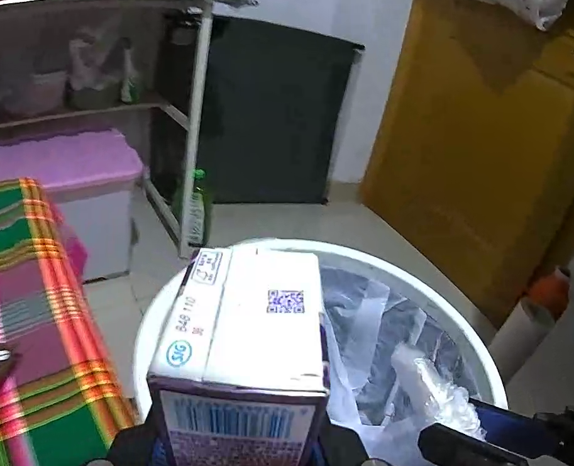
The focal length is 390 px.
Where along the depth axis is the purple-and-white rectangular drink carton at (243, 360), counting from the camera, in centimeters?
Its depth is about 7.2 cm.
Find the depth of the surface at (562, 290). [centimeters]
Roughly 85.0 cm from the viewpoint.
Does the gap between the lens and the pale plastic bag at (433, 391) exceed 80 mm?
yes
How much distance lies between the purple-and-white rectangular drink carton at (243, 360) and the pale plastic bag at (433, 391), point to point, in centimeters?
12.7 cm
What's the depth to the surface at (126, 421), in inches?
I'd estimate 6.2 in.
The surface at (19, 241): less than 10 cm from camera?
no
